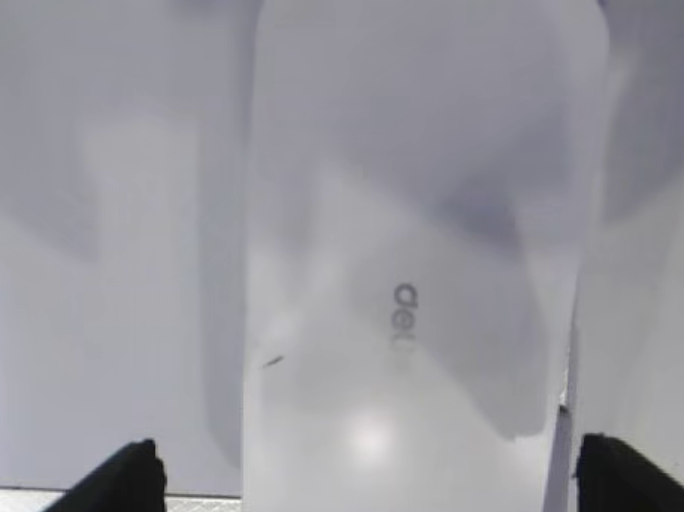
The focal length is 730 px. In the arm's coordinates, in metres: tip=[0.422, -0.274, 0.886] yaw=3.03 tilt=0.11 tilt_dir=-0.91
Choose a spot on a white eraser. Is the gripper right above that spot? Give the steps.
White eraser: pixel (417, 297)
Spot straight below the gripper: (374, 420)
Error right in the image ≈ 0.008 m
Error up in the image ≈ 0.025 m
Image right, in the arm's axes = (cos(yaw), sin(yaw)) = (cos(3.03), sin(3.03)) = (-0.994, 0.111)
Image up, in the arm's axes = (-sin(yaw), cos(yaw)) = (-0.111, -0.994)
Move = error right · image right + error up · image up = 0.008 · (-0.994, 0.111) + 0.025 · (-0.111, -0.994) = (-0.011, -0.024) m
New position = tip + move = (0.422, -0.274) + (-0.011, -0.024) = (0.411, -0.298) m
Length of the move = √((-0.011)² + (-0.024)²) = 0.026 m
Lined up (within 0.02 m)? 0.026 ≥ 0.02, so no
